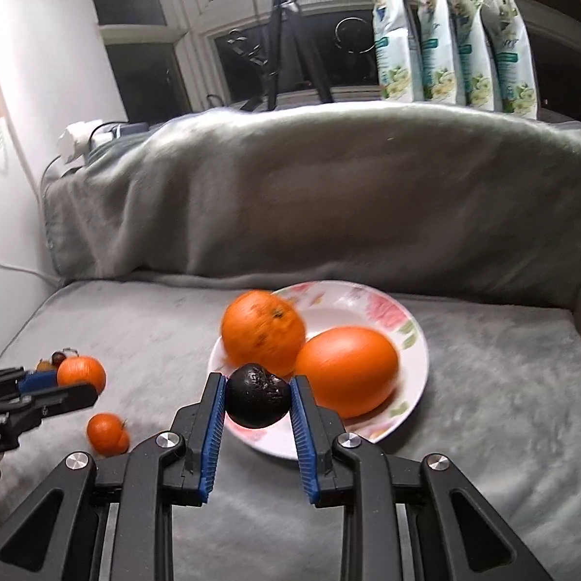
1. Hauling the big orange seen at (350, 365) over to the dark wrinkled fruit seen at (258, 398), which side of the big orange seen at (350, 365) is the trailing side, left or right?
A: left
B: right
B
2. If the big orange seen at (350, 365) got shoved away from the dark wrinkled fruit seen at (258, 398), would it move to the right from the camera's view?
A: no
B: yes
B
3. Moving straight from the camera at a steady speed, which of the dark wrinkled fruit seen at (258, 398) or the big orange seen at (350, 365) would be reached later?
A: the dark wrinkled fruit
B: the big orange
B
